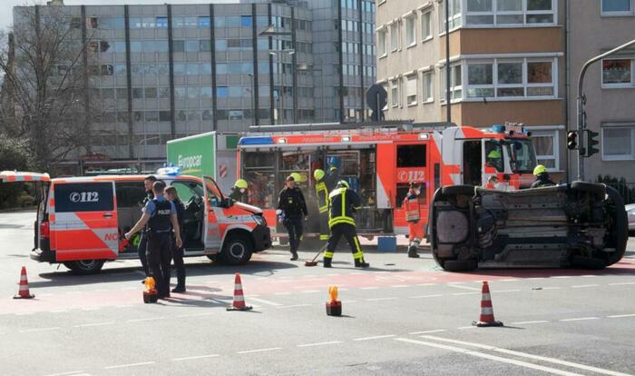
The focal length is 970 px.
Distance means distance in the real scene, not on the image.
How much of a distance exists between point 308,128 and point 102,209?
744 cm

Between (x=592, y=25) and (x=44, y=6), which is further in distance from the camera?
(x=44, y=6)

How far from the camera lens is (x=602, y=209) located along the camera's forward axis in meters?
17.0

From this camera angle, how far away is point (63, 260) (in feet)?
59.2

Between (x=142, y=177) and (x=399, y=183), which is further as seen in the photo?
(x=399, y=183)

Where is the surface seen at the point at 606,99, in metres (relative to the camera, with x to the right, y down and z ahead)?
(11.80, -3.61, 39.72)

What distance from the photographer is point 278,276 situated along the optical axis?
57.3 feet

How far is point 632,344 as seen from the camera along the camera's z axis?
30.5 feet

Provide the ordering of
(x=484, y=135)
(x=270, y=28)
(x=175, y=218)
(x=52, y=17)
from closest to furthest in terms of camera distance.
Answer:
(x=175, y=218) → (x=484, y=135) → (x=270, y=28) → (x=52, y=17)

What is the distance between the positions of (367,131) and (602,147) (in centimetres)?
1946

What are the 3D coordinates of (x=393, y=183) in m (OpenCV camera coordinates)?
(1.81, -0.12, 23.30)

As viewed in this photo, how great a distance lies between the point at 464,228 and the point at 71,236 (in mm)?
7209

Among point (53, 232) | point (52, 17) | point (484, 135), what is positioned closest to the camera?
point (53, 232)

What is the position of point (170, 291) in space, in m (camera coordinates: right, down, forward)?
(-2.27, 1.60, 15.00)

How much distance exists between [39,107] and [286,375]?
64.5m

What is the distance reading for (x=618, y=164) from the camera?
131 ft

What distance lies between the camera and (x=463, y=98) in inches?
1538

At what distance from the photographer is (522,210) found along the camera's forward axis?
17172mm

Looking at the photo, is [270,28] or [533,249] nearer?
[533,249]

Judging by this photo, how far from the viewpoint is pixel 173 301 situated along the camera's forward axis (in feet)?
46.3

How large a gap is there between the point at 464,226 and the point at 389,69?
32471 millimetres

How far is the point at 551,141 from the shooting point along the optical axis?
1565 inches

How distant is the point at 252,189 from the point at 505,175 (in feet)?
21.0
